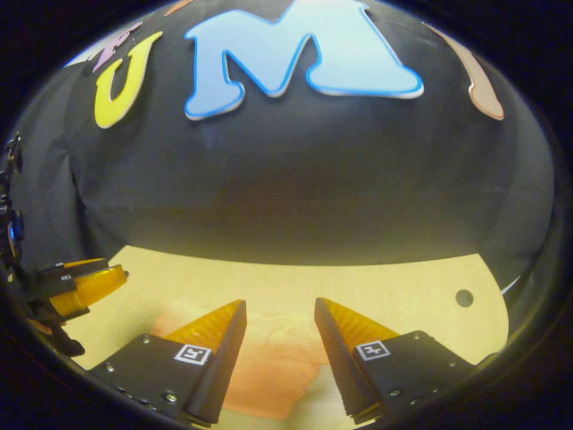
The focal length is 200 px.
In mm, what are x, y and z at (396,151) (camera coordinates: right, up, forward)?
(176, 116, 254)

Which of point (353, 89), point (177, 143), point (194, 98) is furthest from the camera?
point (177, 143)

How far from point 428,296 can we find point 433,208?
0.191 meters

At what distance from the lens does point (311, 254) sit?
15.25 inches

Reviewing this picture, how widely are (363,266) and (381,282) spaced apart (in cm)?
5.9

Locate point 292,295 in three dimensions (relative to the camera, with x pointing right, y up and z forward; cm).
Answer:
(1.2, -16.6, 32.0)

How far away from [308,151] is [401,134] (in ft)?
0.516

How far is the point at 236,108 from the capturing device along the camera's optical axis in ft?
0.857

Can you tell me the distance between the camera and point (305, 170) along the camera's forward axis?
30.0 cm

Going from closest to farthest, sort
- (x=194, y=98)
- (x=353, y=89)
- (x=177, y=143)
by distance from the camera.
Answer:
(x=353, y=89)
(x=194, y=98)
(x=177, y=143)

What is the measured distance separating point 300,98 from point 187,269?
0.463 meters

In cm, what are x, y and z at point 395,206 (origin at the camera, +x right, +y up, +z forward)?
(19.5, 1.7, 30.3)

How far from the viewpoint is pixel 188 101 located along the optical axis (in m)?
0.260

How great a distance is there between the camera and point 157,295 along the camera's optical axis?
0.312 metres

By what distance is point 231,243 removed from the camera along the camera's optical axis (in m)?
0.408

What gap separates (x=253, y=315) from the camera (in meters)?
0.281

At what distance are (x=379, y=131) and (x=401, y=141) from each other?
43mm

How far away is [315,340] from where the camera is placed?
228mm

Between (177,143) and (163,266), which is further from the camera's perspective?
(163,266)

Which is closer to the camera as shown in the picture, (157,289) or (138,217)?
(157,289)

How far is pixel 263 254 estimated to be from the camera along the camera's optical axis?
408 millimetres

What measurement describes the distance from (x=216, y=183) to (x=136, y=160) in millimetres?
251

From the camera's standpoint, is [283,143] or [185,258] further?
[185,258]
